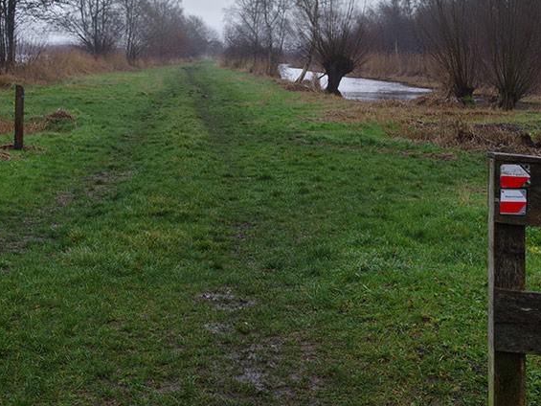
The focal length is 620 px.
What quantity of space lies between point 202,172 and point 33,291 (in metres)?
5.38

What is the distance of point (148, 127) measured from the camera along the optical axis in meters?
15.8

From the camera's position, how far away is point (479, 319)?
4.87 metres

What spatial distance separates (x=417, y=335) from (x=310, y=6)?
32.0 meters

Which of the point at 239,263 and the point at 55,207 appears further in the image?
the point at 55,207

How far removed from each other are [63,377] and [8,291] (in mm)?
1621

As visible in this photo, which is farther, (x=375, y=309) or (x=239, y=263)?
(x=239, y=263)

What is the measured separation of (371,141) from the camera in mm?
14121

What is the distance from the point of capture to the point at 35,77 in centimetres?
2889

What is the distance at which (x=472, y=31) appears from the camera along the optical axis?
22.5 metres

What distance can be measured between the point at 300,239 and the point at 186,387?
3316 mm

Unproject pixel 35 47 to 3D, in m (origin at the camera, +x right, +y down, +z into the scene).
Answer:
(-13.44, -8.87, 33.77)

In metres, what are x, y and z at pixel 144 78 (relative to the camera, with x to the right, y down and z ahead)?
(-8.14, -8.03, 39.01)

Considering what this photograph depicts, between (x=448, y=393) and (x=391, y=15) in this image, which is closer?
(x=448, y=393)

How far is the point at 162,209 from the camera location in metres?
7.96

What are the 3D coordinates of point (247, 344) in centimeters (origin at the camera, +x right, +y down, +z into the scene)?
(-18, 100, 463)

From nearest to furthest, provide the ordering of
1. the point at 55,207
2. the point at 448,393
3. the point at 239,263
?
1. the point at 448,393
2. the point at 239,263
3. the point at 55,207

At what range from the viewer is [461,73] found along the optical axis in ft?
73.9

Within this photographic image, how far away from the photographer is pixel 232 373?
4.20m

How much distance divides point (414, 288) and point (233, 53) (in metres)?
65.6

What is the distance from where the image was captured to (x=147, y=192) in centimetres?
885

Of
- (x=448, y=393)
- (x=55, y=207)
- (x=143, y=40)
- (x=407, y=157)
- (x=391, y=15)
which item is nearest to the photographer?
(x=448, y=393)

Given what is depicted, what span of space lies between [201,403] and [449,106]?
1946 cm
